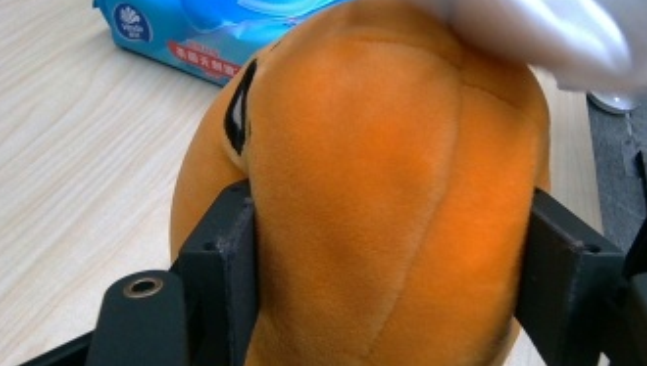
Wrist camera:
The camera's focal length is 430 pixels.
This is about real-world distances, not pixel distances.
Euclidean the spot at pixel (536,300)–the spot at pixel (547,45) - 1.9 inches.
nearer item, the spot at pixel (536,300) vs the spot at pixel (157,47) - The spot at pixel (536,300).
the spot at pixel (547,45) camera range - 2.9 inches.
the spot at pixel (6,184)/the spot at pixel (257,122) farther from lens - The spot at pixel (6,184).
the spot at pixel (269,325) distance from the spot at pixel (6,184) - 9.1 inches.
